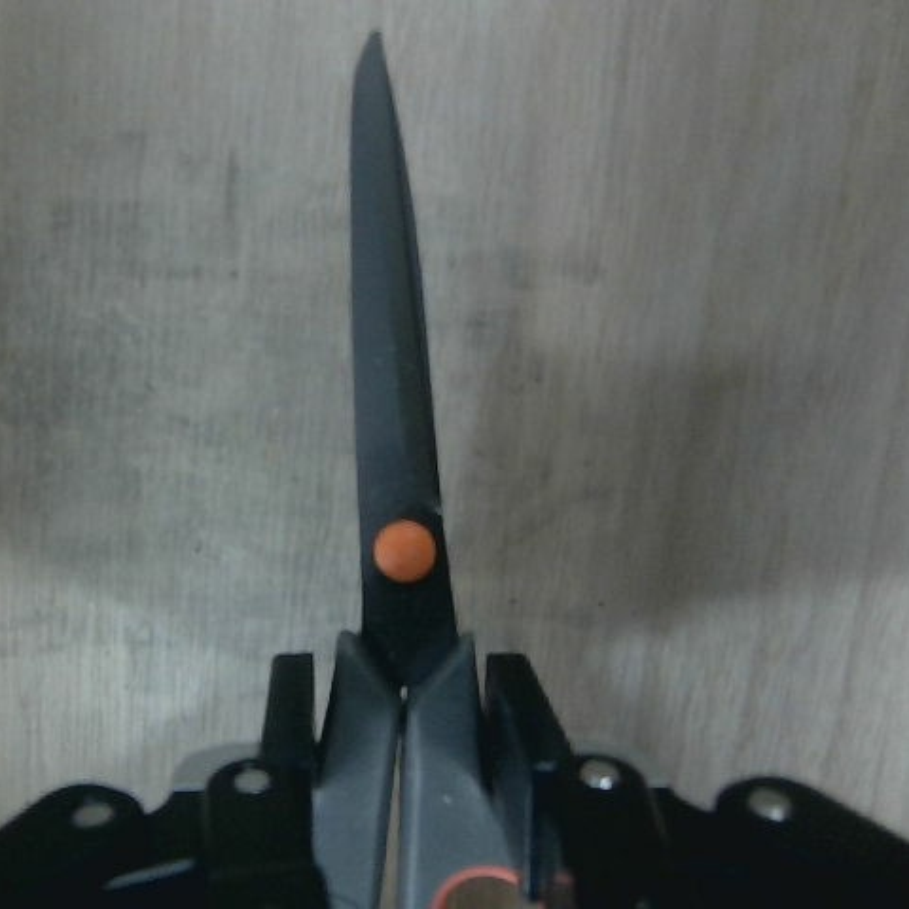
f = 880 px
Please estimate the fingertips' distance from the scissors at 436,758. 2.3 cm.
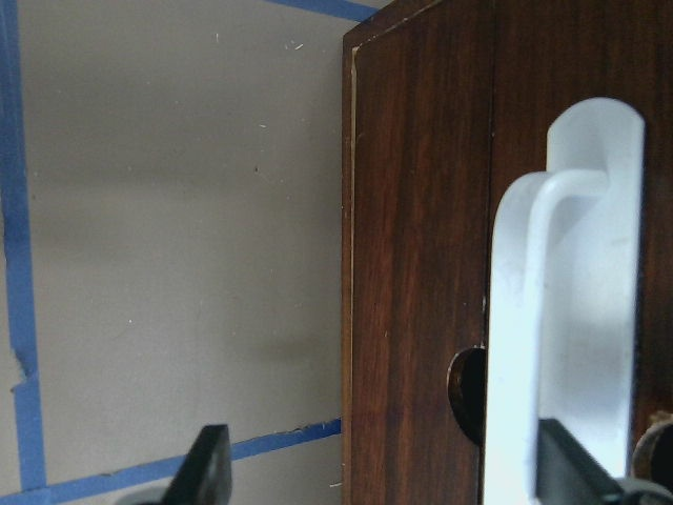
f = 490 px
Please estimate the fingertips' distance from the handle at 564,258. 8.1 cm.
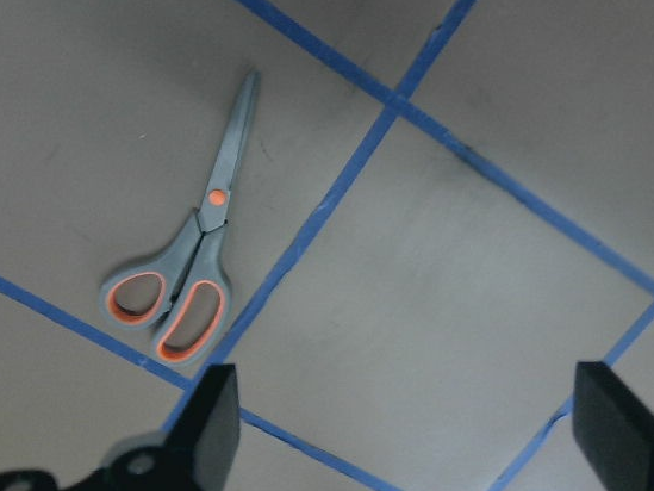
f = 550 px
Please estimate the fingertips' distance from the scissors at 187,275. 21.8 cm.
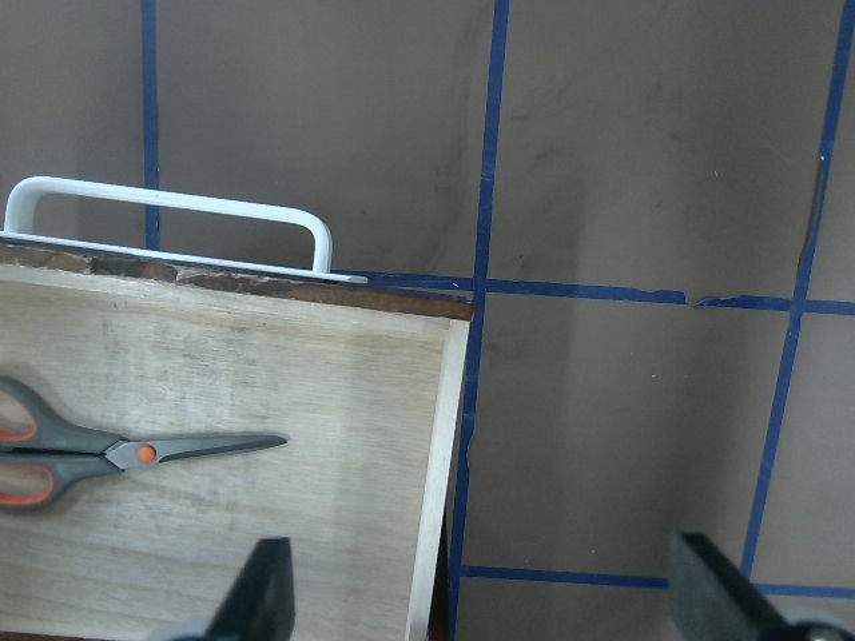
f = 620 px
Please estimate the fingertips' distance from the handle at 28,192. 28.6 cm.
